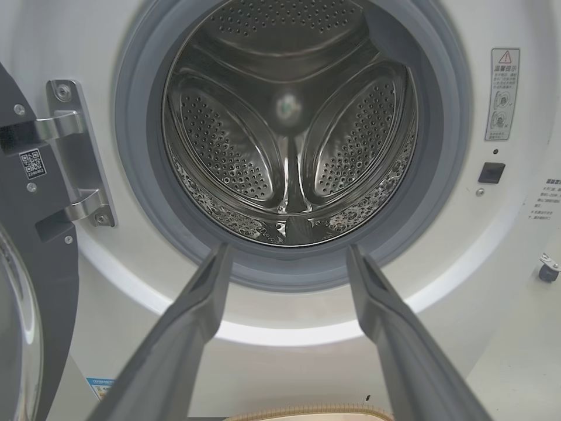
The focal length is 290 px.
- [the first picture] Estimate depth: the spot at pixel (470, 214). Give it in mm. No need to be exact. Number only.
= 284
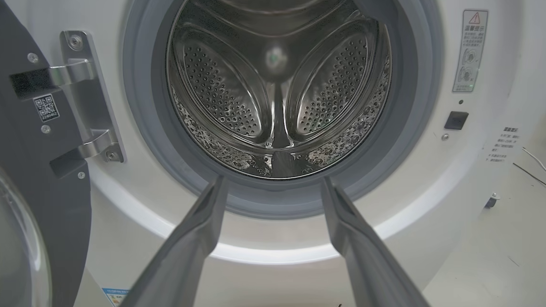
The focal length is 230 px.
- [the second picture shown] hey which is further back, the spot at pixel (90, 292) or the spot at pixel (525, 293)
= spot at pixel (525, 293)
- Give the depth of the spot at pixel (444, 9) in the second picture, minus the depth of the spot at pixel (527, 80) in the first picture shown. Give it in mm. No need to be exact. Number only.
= -29
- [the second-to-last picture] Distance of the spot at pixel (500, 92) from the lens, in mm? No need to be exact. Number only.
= 220
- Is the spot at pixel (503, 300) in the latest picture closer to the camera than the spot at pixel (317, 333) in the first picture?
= nope
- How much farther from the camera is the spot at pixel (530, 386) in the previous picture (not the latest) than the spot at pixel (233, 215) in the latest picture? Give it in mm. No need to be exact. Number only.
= 275
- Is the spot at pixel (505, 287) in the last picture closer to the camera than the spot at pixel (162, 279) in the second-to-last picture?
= nope
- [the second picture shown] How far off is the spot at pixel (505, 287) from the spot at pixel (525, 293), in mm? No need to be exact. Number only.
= 71
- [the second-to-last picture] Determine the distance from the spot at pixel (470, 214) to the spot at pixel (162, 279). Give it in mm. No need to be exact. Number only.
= 355
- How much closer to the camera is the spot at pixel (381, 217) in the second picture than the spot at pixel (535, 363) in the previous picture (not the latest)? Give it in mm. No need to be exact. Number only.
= 357
